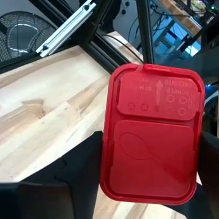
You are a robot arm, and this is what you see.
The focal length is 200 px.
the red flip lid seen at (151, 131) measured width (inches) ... 2
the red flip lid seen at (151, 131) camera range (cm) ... 9
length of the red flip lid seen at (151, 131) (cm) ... 7
